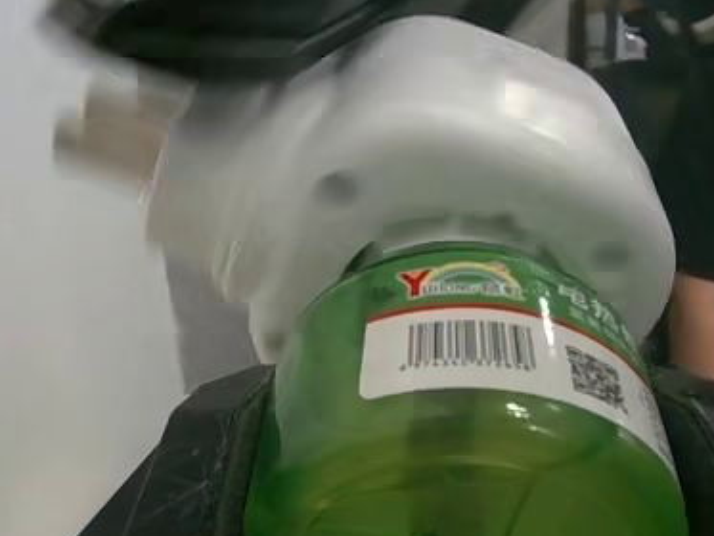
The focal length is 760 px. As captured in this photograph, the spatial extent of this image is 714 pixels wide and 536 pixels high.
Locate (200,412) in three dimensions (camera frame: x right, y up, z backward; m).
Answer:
(-0.016, -0.015, -0.078)

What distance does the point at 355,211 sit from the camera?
9.3 centimetres

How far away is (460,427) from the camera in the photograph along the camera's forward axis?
0.06 meters

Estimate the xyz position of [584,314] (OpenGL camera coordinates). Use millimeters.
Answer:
(22, -5, -75)

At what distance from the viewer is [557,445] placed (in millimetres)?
61

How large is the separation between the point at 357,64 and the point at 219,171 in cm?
2.4

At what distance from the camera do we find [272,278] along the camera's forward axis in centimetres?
10.0

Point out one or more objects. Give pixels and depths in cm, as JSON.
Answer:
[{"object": "liquid bottle", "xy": [469, 487], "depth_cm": 6.3}]

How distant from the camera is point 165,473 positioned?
69 mm

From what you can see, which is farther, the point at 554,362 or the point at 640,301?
the point at 640,301

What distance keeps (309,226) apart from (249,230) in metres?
0.01

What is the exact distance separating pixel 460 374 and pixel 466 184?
0.03 metres

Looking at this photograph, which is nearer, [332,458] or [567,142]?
[332,458]

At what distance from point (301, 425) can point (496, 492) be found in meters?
0.02

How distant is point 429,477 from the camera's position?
62 millimetres

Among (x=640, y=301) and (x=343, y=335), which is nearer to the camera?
(x=343, y=335)

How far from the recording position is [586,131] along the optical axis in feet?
0.31

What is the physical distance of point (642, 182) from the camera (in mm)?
95
